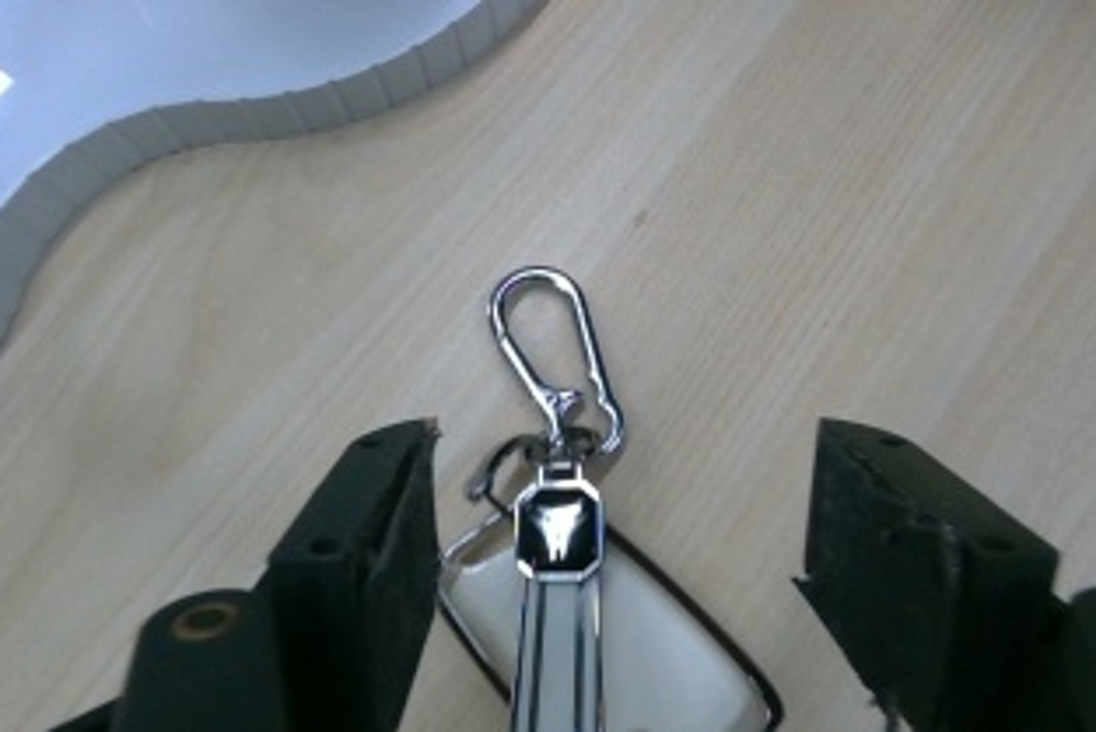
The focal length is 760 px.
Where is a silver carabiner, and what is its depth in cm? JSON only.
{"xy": [562, 401], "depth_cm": 16.4}
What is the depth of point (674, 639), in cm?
14.5
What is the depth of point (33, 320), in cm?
17.5
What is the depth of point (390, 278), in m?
0.175
